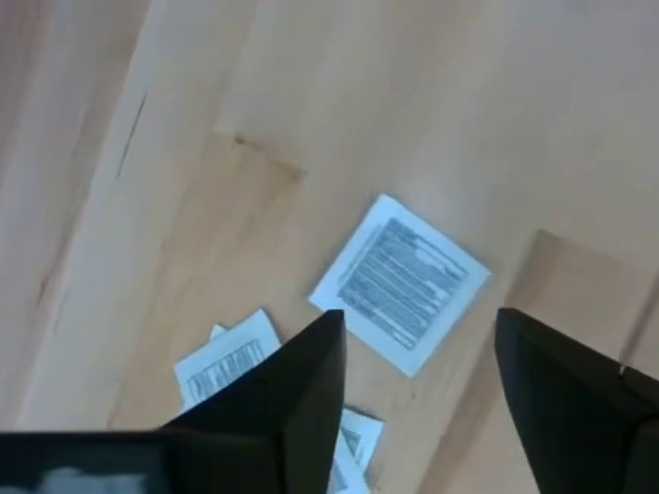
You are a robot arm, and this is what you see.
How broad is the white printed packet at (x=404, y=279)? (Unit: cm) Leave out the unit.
4.9
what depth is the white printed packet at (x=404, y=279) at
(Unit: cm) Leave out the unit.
17.2
